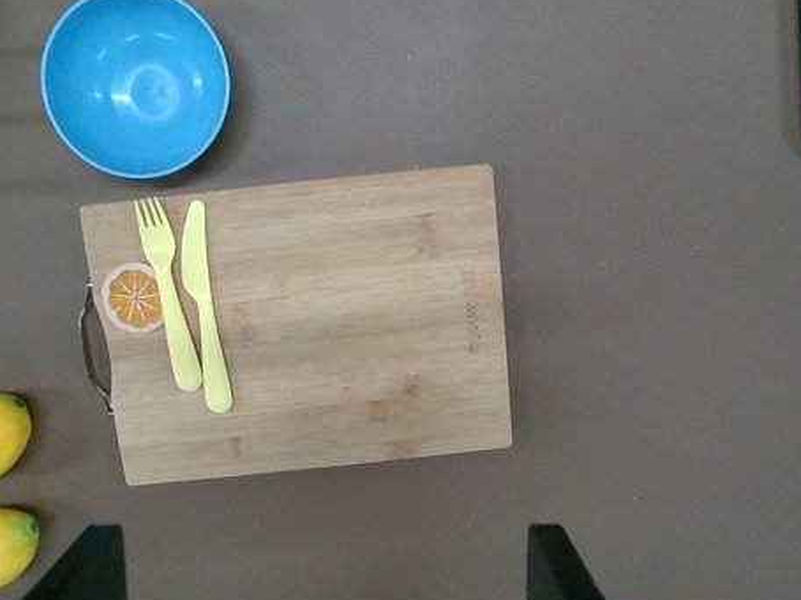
Prompt: How far left/right must the TCP travel to sit in line with the pale yellow knife @ 194,242, in cm? Round it.
Response: Left: 13 centimetres.

Prompt: Which way should I jog the tool to line it up with the orange @ 131,299, left or right?
Response: Left.

Prompt: How far is the cutting board @ 359,283 from where the fingertips are, in cm? Round it.
Response: 39 centimetres.

Prompt: Checking alignment with the yellow fork @ 159,242: does the arm go left or right?
Response: Left.

Prompt: depth of the pale yellow knife @ 194,242
In cm, please. Round it.
Response: 54 centimetres.

